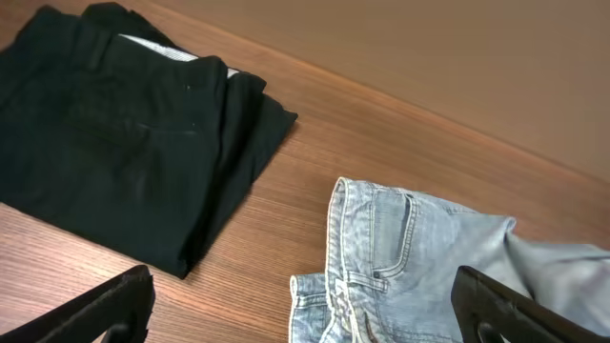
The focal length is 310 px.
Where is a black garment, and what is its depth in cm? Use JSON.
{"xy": [132, 168], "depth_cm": 30.8}
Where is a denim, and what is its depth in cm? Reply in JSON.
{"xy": [405, 234], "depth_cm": 36.5}
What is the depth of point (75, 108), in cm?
31.9
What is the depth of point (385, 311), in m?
0.324
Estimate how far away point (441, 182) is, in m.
0.452
